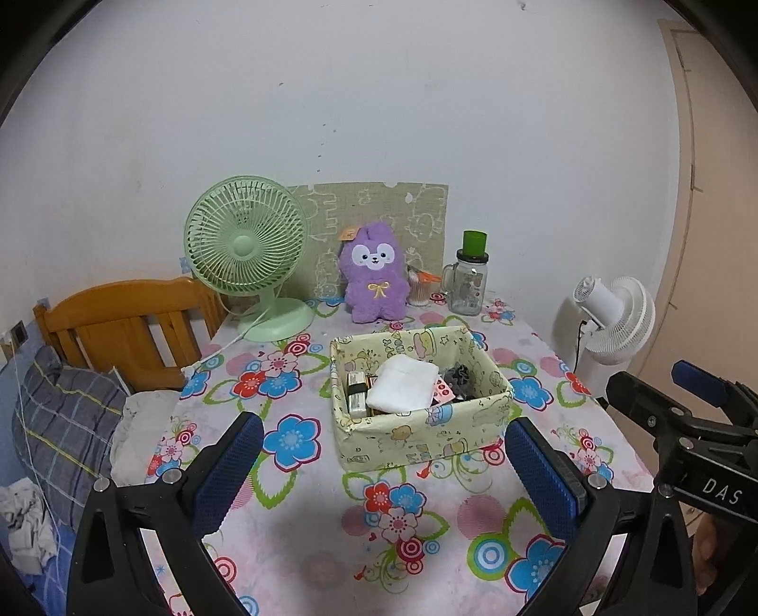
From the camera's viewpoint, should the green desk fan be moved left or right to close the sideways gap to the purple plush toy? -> right
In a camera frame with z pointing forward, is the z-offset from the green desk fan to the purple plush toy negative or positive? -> positive
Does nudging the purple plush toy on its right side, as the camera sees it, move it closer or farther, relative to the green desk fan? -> closer
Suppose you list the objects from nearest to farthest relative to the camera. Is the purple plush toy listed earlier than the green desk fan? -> no
